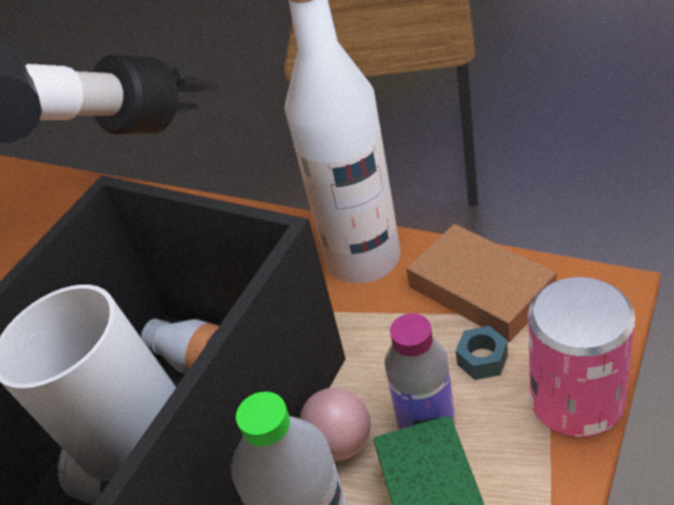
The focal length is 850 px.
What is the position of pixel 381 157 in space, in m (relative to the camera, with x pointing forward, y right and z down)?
(0.736, 0.039, -0.083)

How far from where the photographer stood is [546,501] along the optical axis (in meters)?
0.621

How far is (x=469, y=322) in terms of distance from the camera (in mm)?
753

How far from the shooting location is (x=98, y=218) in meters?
0.706

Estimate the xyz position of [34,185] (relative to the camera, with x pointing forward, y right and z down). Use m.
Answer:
(1.016, -0.361, -0.080)

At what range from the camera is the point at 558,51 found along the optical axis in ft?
8.640

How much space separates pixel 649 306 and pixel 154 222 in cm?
43.1

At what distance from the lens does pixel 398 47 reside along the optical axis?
6.364 ft

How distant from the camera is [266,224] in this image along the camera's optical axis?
2.102 feet

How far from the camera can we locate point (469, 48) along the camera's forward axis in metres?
1.887

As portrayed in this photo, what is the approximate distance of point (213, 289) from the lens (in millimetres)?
744

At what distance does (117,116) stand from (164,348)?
237 mm

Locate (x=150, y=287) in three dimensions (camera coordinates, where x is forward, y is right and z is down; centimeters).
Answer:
(78.7, -17.3, 3.3)

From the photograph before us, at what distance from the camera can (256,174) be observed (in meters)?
2.450

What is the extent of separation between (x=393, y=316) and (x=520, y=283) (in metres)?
0.119

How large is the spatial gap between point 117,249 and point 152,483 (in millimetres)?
273

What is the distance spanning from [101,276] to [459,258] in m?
0.317

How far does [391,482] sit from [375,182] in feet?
0.857
